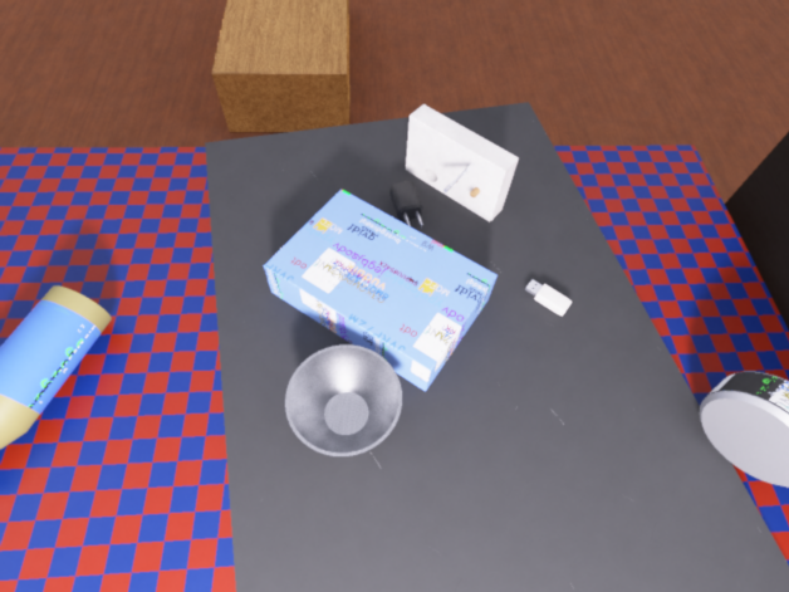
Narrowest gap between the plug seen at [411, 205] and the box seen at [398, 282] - 21 millimeters
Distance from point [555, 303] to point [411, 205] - 171 millimeters
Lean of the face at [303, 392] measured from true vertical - 31°
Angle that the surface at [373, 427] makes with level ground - 54°
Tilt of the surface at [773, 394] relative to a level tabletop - 28°
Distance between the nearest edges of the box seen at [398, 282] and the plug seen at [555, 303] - 39 millimeters
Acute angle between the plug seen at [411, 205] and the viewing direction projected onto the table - 18°
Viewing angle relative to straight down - 31°
